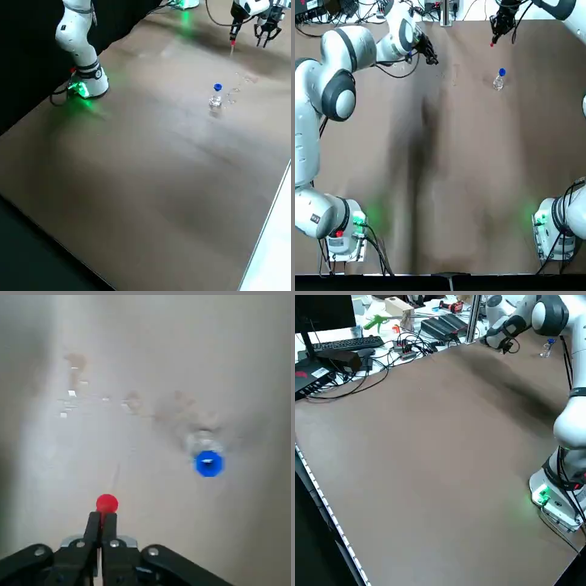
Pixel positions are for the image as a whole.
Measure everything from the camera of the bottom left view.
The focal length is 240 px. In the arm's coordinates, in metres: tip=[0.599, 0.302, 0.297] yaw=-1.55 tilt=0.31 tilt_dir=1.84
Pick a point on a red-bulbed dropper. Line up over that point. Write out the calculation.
Red-bulbed dropper: at (107, 503)
Where the gripper would land: (160, 442)
Error right in the picture ~ -0.003 m
Error up in the picture ~ 0.006 m, ignoring height (the point only appears below the landing spot because of the viewpoint)
Picture right, in the arm's axes = (cos(yaw), sin(yaw)) = (cos(-1.55), sin(-1.55)) = (0.021, -1.000)
Picture up, in the arm's axes = (-sin(yaw), cos(yaw)) = (1.000, 0.021)
Move = error right * picture right + error up * picture up = -0.003 * (0.021, -1.000) + 0.006 * (1.000, 0.021) = (0.006, 0.003) m
Target = tip + move = (0.599, 0.302) + (0.006, 0.003) = (0.605, 0.305) m
Distance to move = sqrt(0.006**2 + 0.003**2) = 0.007 m
Already lined up (within 0.02 m)? 0.007 < 0.02, so yes
